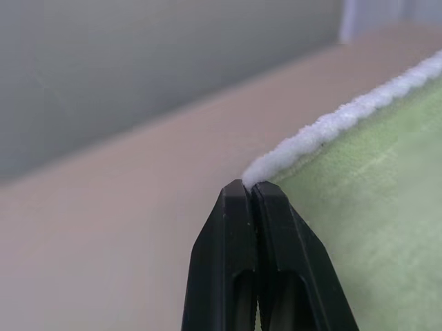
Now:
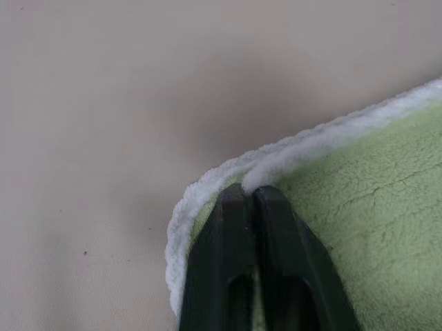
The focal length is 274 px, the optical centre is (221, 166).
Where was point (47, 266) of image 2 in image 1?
out of view
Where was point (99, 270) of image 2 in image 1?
out of view
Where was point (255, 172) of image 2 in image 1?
moved
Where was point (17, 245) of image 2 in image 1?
out of view
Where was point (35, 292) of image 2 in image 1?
out of view
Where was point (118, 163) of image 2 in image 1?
out of view
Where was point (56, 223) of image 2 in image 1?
out of view
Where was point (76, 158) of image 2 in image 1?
out of view
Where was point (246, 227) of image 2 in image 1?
on the gripper
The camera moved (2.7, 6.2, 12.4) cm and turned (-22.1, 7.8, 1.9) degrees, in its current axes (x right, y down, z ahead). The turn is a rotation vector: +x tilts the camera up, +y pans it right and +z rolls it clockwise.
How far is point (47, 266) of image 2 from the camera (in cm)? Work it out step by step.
Same point in image 1: out of view, so can't triangulate
Estimated depth ≈ 11.3 cm
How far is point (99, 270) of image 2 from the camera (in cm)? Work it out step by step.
Same point in image 1: out of view, so can't triangulate
Estimated depth ≈ 11.0 cm
